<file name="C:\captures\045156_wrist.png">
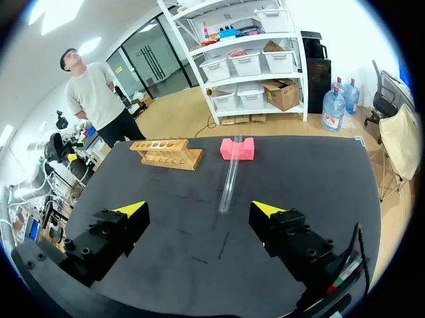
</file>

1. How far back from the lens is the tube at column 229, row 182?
1.0 ft from the camera.
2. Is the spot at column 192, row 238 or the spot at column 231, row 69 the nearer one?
The closer one is the spot at column 192, row 238.
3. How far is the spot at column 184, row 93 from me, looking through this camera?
10.7 ft from the camera.
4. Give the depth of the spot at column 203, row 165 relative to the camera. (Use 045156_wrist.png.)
The spot at column 203, row 165 sits about 1.3 ft away.
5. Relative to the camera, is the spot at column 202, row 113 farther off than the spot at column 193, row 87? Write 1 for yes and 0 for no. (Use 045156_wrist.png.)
0
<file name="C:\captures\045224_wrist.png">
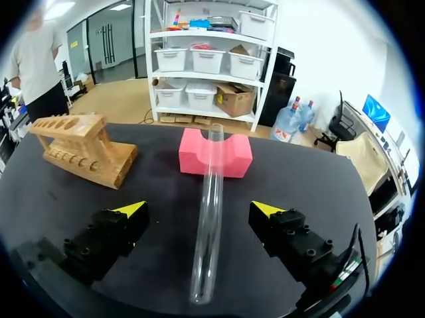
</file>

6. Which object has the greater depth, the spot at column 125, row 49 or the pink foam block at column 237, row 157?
The more distant is the spot at column 125, row 49.
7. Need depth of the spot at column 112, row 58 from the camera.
I'd estimate 7.7 ft.
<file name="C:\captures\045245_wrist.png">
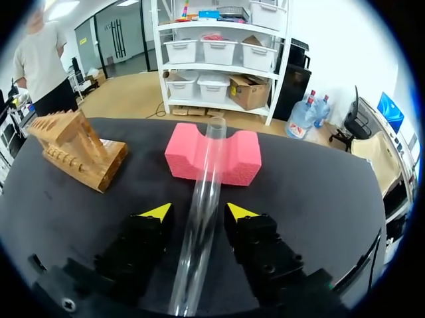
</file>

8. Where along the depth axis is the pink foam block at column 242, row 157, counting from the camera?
Estimated at 0.4 ft.
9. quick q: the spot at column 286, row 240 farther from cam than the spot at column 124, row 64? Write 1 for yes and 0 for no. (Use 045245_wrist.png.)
0
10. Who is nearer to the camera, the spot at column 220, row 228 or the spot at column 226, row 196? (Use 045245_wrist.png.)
It's the spot at column 220, row 228.
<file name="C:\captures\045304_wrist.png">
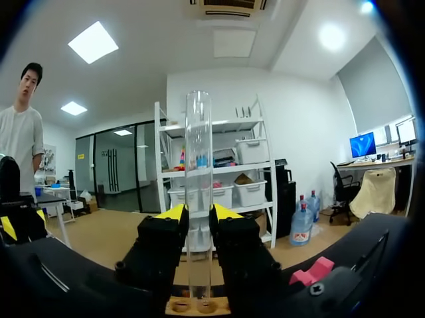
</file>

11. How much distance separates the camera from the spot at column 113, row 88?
Close to 6.7 ft.
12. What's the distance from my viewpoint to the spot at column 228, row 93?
Its depth is about 6.0 ft.
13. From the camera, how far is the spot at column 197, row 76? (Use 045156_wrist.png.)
Its depth is about 4.5 ft.
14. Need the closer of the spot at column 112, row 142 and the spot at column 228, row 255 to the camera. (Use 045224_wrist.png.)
It looks like the spot at column 228, row 255 is nearer.
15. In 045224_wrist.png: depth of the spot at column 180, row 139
0.7 ft, roughly.
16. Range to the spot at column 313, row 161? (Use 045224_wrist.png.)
It's 0.7 ft away.
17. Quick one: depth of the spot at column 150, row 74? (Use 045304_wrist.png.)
Its depth is about 6.3 ft.
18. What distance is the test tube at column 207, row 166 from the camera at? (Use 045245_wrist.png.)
The depth is 0.4 ft.
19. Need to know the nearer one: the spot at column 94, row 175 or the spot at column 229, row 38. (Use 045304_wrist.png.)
Going with the spot at column 229, row 38.
